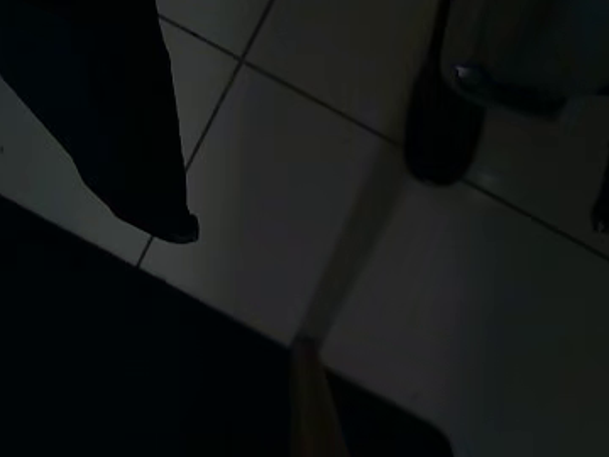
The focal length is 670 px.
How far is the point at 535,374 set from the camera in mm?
644

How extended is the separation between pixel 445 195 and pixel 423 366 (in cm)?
17.1

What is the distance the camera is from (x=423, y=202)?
659mm

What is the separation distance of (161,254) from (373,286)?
0.716ft

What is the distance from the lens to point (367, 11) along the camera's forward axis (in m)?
0.669

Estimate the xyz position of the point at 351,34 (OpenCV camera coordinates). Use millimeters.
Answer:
(46, -186, 670)

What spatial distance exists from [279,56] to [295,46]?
0.018 m

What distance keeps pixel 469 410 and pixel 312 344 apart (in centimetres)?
17.3

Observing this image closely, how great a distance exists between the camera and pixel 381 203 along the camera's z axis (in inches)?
26.17

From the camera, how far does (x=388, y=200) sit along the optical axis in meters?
0.664

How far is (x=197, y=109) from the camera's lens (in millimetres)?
691

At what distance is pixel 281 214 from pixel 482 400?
0.904 feet

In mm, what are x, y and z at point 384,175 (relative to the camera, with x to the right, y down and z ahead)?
(79, -51, 665)

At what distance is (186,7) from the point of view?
0.692 metres

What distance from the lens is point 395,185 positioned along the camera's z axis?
2.175 ft

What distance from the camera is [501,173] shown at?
65.0 cm

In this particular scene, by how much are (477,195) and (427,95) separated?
0.108 m

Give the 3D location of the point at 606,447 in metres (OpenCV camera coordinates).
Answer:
(0.304, 0.219, 0.636)
